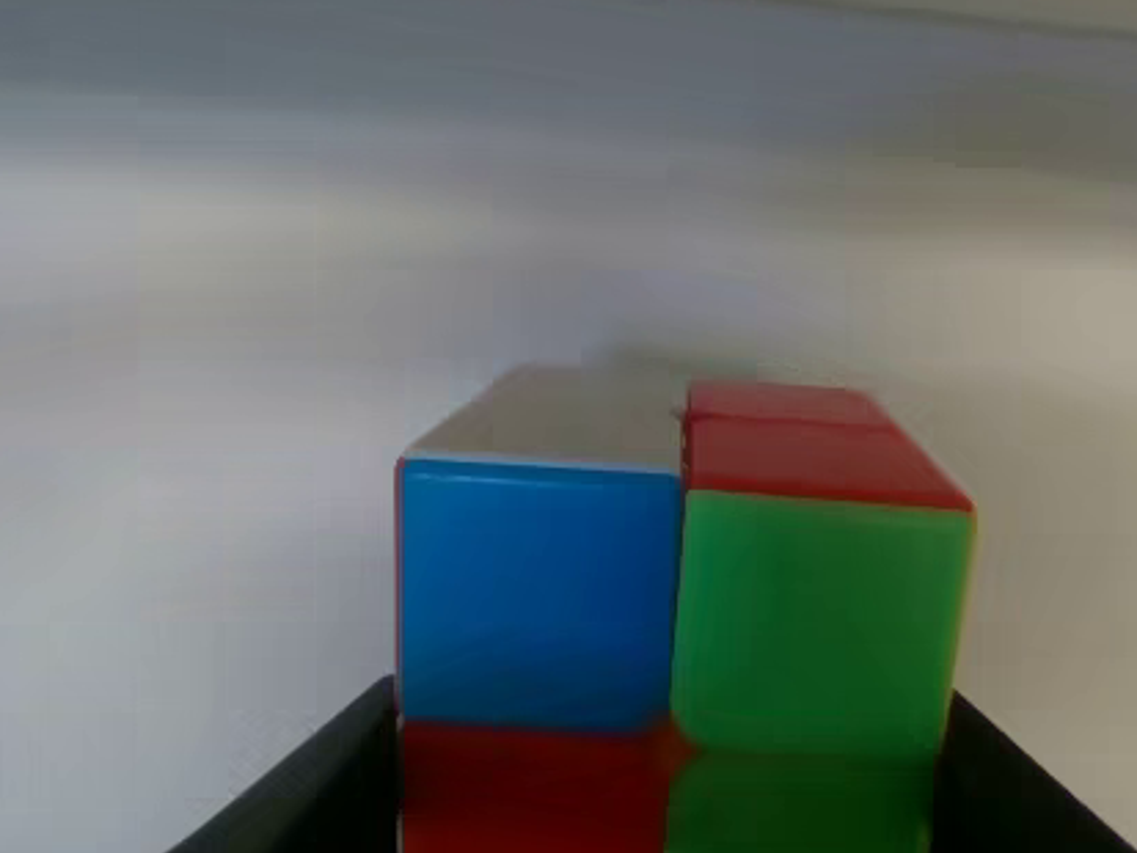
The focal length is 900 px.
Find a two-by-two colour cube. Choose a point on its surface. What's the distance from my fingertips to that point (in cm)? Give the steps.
Where the fingertips would meet: pixel (666, 698), depth ≈ 9.9 cm
Two-by-two colour cube: pixel (684, 548), depth ≈ 7.2 cm
Ahead = object depth - fingertip depth = 7.2 - 9.9 = -2.7 cm
Right of the fingertips ≈ 0.1 cm
Down from the fingertips ≈ -2.0 cm
Total distance = sqrt(ahead^2 + right^2 + down^2) = sqrt((-2.7)^2 + 0.1^2 + (-2.0)^2) = 3.4 cm
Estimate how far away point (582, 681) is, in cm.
7.5
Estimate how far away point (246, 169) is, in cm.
18.1
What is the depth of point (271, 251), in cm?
17.5
